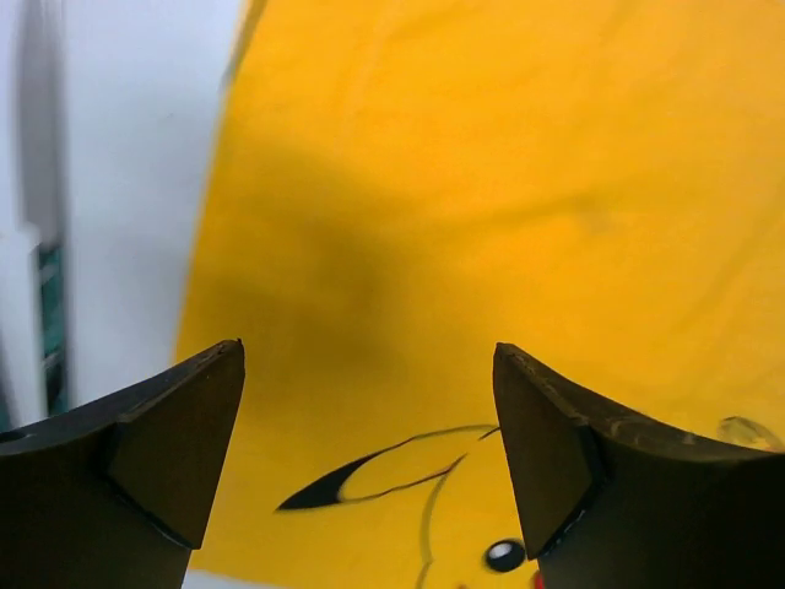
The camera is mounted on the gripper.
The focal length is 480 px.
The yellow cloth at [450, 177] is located 0.11 metres from the end effector's fingertips.
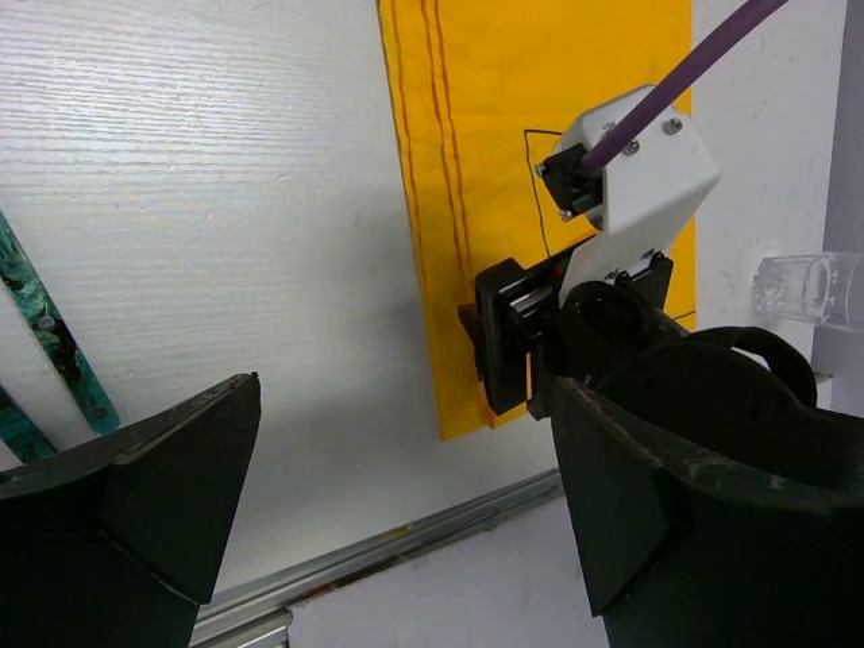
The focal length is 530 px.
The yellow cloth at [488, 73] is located 0.27 metres from the end effector's fingertips.
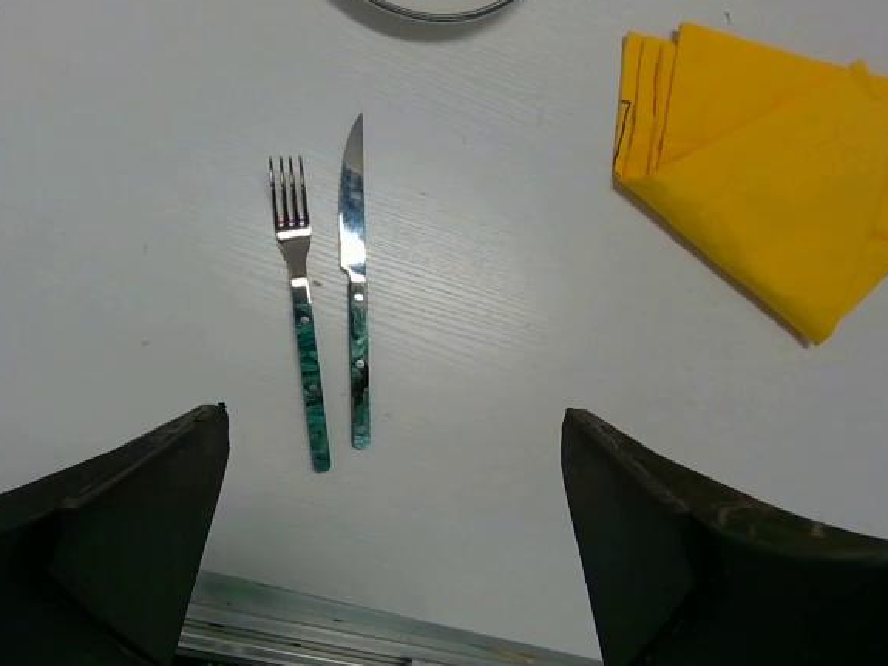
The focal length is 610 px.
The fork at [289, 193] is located 0.31 metres from the end effector's fingertips.
